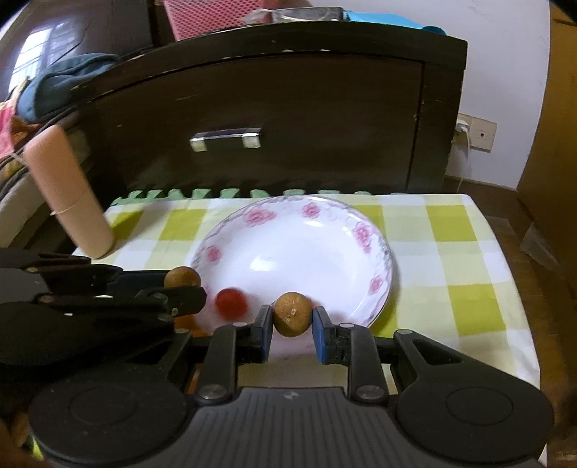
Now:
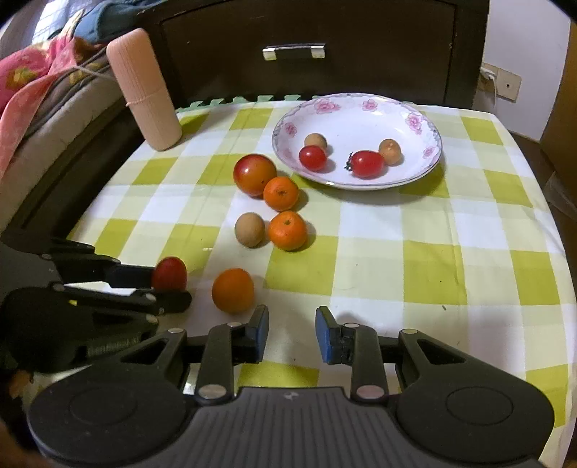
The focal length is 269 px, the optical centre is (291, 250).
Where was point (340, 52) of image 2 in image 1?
[279, 137]
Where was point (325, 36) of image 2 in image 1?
[260, 117]
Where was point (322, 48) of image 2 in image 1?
[255, 135]
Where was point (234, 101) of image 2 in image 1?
[169, 196]
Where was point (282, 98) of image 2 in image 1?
[218, 194]
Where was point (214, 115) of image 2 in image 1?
[148, 214]
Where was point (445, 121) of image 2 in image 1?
[406, 215]
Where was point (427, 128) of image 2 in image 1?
[378, 247]
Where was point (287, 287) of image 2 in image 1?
hidden
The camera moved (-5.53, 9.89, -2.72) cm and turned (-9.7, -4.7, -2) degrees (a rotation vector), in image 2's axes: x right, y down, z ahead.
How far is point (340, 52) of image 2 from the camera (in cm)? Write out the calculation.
Same point in image 1: (279, 137)
Lens distortion: too large to triangulate
Depth ≈ 30.5 cm
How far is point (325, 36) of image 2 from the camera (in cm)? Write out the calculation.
Same point in image 1: (260, 117)
Lens distortion: too large to triangulate
Depth ≈ 28.8 cm
